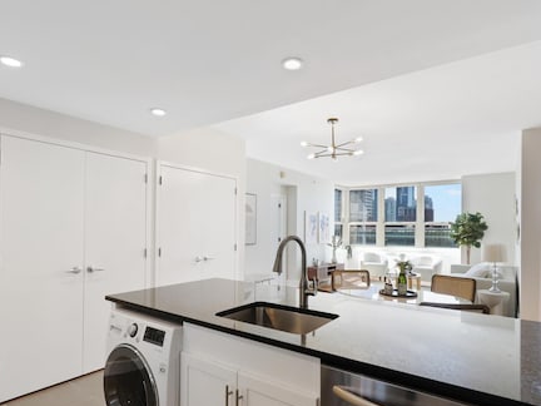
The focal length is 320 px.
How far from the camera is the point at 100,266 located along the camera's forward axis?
290 centimetres

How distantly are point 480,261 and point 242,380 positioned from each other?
7.69 meters

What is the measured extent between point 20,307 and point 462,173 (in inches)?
313

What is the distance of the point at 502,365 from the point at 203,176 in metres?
3.36

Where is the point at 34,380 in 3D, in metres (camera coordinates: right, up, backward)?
(-1.86, -1.40, -2.43)

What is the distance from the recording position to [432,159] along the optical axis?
576 centimetres

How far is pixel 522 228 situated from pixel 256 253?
381 centimetres

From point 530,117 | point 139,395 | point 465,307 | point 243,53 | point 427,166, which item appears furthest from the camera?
point 427,166

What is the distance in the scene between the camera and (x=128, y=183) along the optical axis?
315 centimetres

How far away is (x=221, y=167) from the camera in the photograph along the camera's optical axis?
4.10 m

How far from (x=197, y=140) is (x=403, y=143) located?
9.37 ft

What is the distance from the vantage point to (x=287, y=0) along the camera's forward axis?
1.45 m

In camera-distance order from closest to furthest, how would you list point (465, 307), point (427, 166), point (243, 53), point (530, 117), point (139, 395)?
point (139, 395) → point (243, 53) → point (465, 307) → point (530, 117) → point (427, 166)

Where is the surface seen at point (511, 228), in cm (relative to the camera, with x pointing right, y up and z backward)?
(514, -58, -685)

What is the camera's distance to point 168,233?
136 inches

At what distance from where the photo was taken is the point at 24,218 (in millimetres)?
2474

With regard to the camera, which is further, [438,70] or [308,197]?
[308,197]

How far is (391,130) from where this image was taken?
4.04 meters

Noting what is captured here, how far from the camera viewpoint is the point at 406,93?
2953mm

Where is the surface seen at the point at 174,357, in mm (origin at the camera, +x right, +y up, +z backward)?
(-455, -736, -1469)

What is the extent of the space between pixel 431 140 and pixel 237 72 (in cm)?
343

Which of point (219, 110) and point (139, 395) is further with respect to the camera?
point (219, 110)

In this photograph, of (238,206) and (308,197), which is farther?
(308,197)
